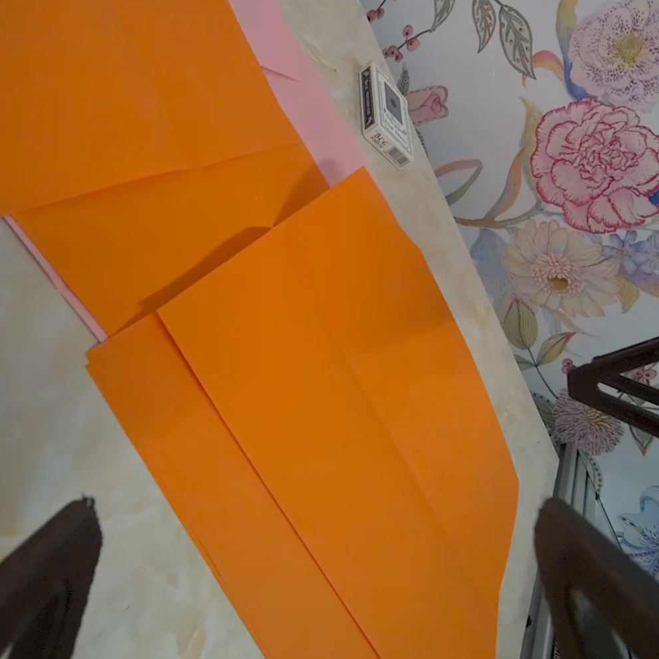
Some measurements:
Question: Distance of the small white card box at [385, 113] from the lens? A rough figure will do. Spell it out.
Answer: four hundred forty-four millimetres

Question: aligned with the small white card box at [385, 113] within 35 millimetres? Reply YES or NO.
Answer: NO

